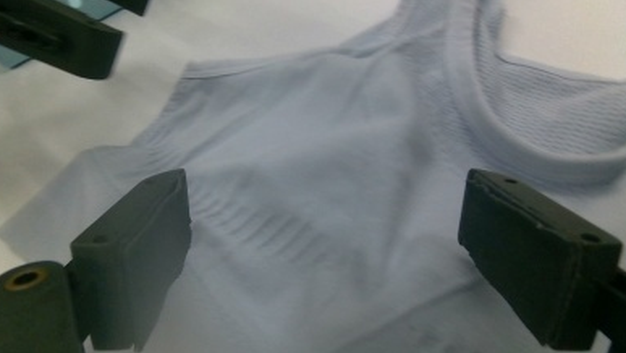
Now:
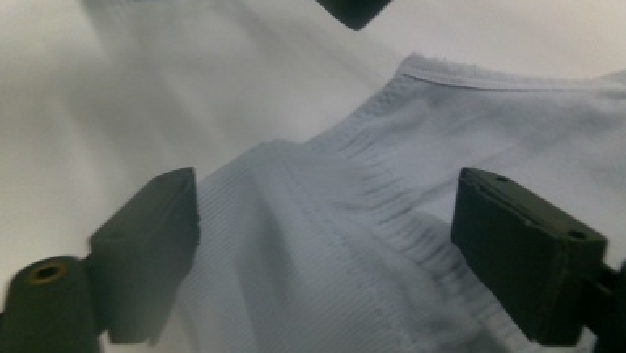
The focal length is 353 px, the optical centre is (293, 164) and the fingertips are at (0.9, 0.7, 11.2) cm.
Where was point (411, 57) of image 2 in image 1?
[188, 64]
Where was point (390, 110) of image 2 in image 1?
[180, 105]
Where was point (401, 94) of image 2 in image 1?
[184, 92]
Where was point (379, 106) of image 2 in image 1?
[172, 104]
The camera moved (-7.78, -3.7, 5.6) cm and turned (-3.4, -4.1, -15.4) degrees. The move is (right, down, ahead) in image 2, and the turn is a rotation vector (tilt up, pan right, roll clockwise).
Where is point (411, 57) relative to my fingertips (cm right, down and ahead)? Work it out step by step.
Match in image 1: (188, 64)
Lens distortion: small
With the camera's turn undone = (188, 64) rotated by (3.4, 4.1, 15.4) degrees = (246, 22)
Shift in x = 246 − 411 = -165 px
Pixels from centre = 246 − 293 = -47 px
Depth = (focal length × move right − pixels from centre × move ahead) / shift = (353 × (-7.78) − (-47) × 5.6) / (-165) = (-2746.34 − (-263.2)) / (-165) = -2483.14 / (-165) = 15.0 cm
Right of the camera = (x − centre x) × depth / focal length = (411 − 293) × 15.0 / 353 = 5.0 cm
Down from the camera = (y − centre y) × depth / focal length = (57 − 164) × 15.0 / 353 = -4.5 cm
Offset = (right, down, depth) − fingertips = (5.0, -4.5, 15.0) − (0.9, 0.7, 11.2) = (4.1, -5.2, 3.8) cm
Between the fingers? no
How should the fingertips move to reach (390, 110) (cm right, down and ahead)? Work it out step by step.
Match in image 1: (180, 105)
Lens distortion: small
With the camera's turn undone = (180, 105) rotated by (3.4, 4.1, 15.4) degrees = (228, 60)
Shift in x = 228 − 390 = -162 px
Pixels from centre = 228 − 293 = -65 px
Depth = (focal length × move right − pixels from centre × move ahead) / shift = (353 × (-7.78) − (-65) × 5.6) / (-162) = (-2746.34 − (-364)) / (-162) = -2382.34 / (-162) = 14.7 cm
Right of the camera = (x − centre x) × depth / focal length = (390 − 293) × 14.7 / 353 = 4.0 cm
Down from the camera = (y − centre y) × depth / focal length = (110 − 164) × 14.7 / 353 = -2.2 cm
Offset = (right, down, depth) − fingertips = (4.0, -2.2, 14.7) − (0.9, 0.7, 11.2) = (3.1, -2.9, 3.5) cm
Between the fingers? no
